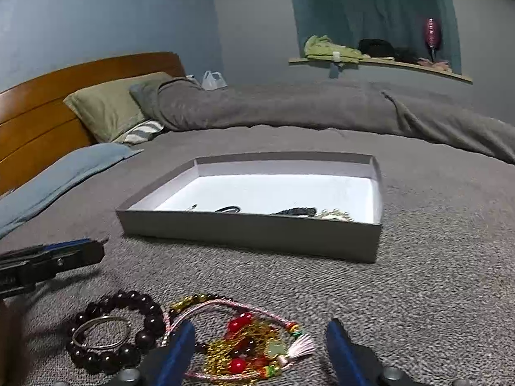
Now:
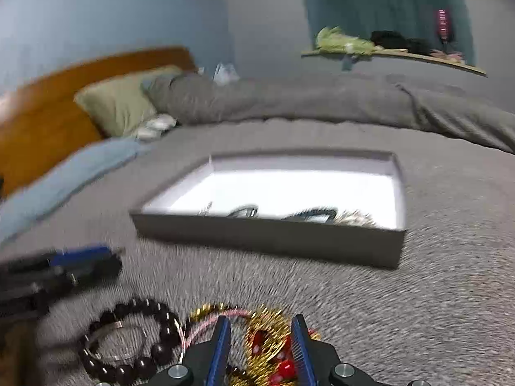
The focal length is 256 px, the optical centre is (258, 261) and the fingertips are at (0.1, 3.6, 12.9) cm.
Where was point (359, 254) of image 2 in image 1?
[336, 249]
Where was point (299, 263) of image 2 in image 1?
[279, 258]
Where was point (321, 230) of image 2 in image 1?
[300, 226]
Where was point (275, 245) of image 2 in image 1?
[256, 241]
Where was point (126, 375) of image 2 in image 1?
[111, 362]
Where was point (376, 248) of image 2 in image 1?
[354, 243]
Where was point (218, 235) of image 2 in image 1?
[202, 232]
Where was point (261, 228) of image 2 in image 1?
[243, 224]
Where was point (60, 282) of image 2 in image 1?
[46, 260]
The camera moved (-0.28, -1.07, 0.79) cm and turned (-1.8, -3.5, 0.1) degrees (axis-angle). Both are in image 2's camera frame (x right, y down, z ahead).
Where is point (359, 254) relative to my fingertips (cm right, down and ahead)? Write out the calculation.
In image 1: (336, 249)
Lens distortion: small
With the camera's turn undone = (336, 249) rotated by (1.8, 3.5, -0.1) degrees = (354, 240)
Shift in y = 240 - 254 = -14 px
Pixels from centre = 240 - 261 = -21 px
Depth = (focal length * move down - pixels from centre * move ahead) / shift = (256 * (-1.07) - (-21) * 0.79) / (-14) = (-273.92 - (-16.59)) / (-14) = -257.33 / (-14) = 18.4 cm
Right of the camera: about 7.7 cm
Down from the camera: about -0.6 cm
Offset = (right, down, depth) - fingertips = (7.7, -0.6, 18.4) - (0.1, 3.6, 12.9) = (7.6, -4.2, 5.5) cm
Between the fingers? no
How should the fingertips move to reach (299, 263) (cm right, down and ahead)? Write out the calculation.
In image 1: (279, 258)
Lens distortion: small
With the camera's turn undone = (279, 258) rotated by (1.8, 3.5, -0.1) degrees = (295, 250)
Shift in y = 250 - 263 = -13 px
Pixels from centre = 250 - 261 = -11 px
Depth = (focal length * move down - pixels from centre * move ahead) / shift = (256 * (-1.07) - (-11) * 0.79) / (-13) = (-273.92 - (-8.69)) / (-13) = -265.23 / (-13) = 20.4 cm
Right of the camera = (x - centre x) * depth / focal length = (299 - 258) * 20.4 / 256 = 3.3 cm
Down from the camera = (y - centre y) * depth / focal length = (263 - 261) * 20.4 / 256 = 0.2 cm
Offset = (right, down, depth) - fingertips = (3.3, 0.2, 20.4) - (0.1, 3.6, 12.9) = (3.2, -3.4, 7.5) cm
Between the fingers? no
